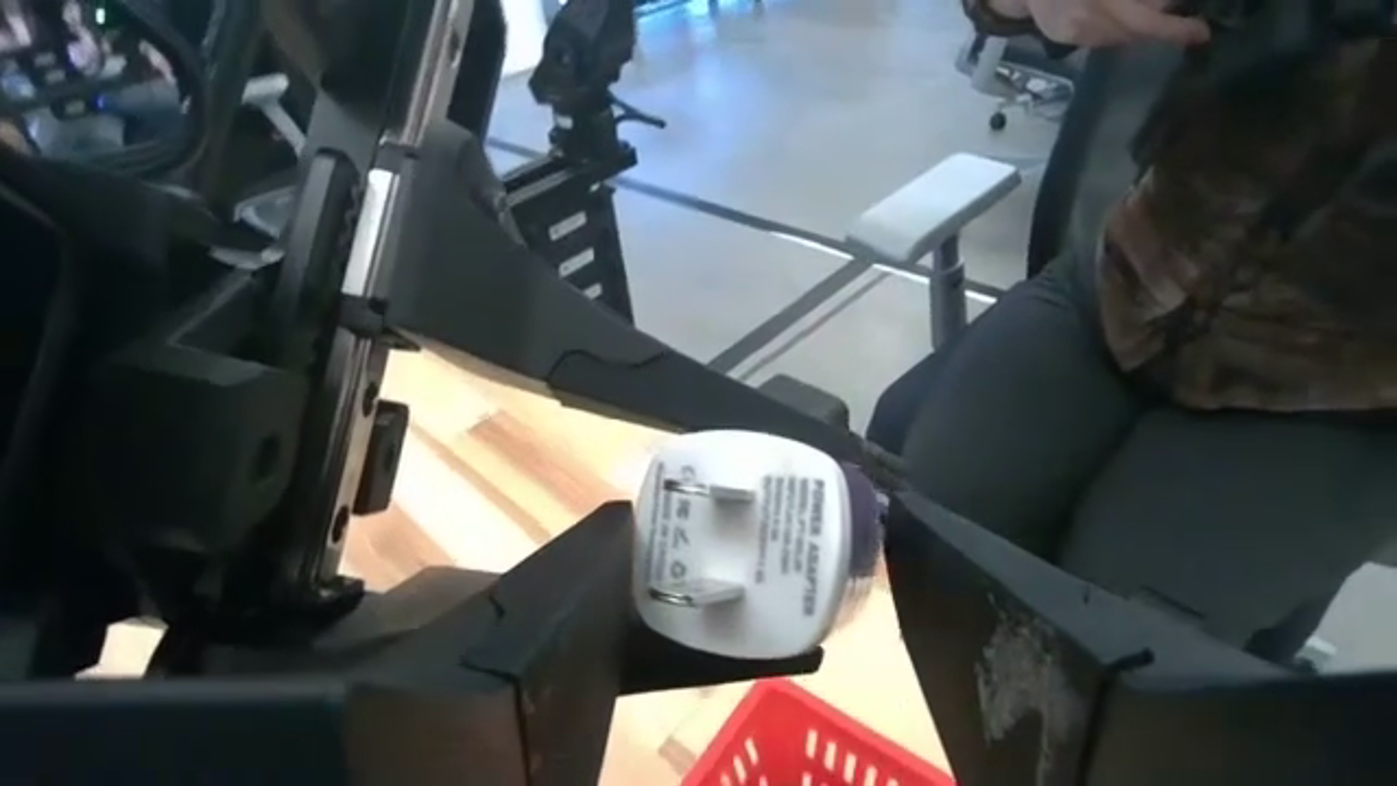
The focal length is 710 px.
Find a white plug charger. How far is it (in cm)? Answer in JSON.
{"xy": [751, 544], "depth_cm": 9.1}
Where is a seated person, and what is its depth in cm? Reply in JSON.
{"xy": [1223, 260], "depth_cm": 63.2}
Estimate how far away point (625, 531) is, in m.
0.094
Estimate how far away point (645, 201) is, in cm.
284.5
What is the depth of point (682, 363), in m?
0.110
